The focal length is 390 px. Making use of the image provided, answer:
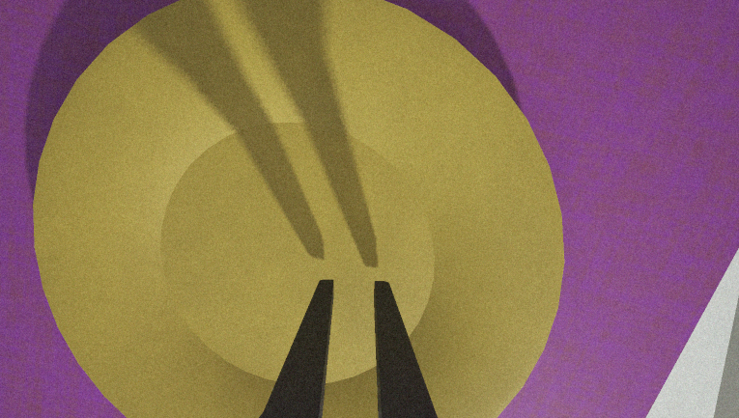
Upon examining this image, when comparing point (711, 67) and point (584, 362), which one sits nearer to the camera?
point (711, 67)

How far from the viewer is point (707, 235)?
0.423 ft

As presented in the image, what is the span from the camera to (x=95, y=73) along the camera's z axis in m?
0.111

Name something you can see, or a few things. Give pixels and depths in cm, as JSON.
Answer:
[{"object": "plate", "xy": [284, 195], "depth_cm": 12.8}]

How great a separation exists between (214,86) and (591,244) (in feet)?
0.430

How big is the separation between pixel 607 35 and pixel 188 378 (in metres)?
0.180

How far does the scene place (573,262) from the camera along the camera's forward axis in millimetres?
133

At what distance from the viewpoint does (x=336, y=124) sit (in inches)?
4.78

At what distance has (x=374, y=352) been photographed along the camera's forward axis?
13.9 cm

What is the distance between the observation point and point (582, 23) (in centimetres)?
11.7

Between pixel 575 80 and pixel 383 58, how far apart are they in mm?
60

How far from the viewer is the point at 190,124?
12.0cm

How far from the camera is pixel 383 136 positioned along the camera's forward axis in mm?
120

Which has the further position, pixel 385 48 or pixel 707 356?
pixel 707 356

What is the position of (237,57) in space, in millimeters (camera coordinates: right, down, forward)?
(-39, -44, 112)

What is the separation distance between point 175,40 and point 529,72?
10.5 cm

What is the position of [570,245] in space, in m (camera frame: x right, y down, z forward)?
(0.067, 0.012, 0.132)
